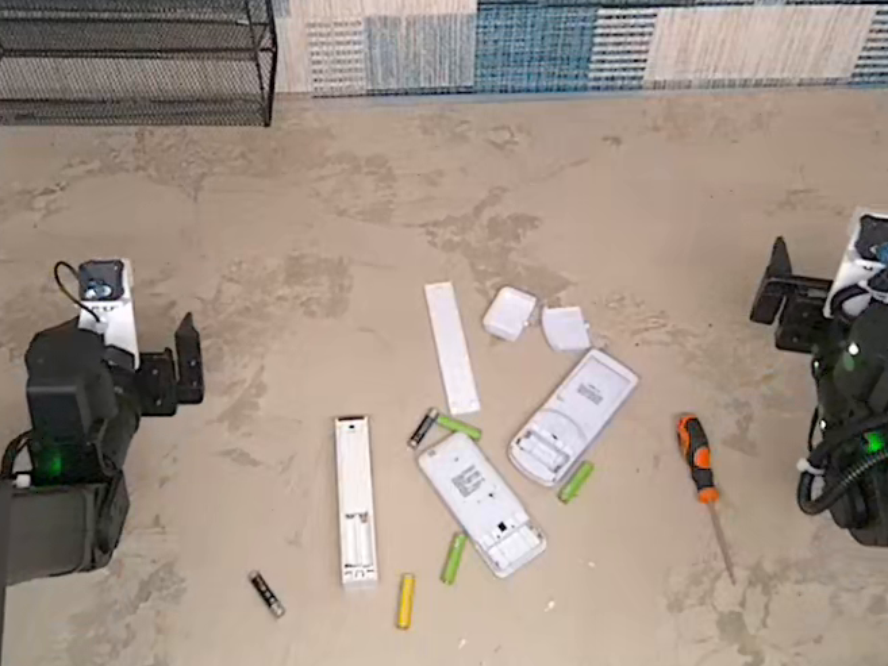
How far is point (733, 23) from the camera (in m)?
1.219
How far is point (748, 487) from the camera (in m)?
0.932
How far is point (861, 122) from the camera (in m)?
1.243
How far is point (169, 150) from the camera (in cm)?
119.8
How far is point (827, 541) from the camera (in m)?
0.898
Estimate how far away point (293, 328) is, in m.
1.039
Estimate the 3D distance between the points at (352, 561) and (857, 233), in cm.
49.3
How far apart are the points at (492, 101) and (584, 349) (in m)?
0.379
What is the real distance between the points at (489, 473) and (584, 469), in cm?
8.9
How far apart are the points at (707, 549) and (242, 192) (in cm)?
60.8
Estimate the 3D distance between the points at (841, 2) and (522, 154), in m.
0.413
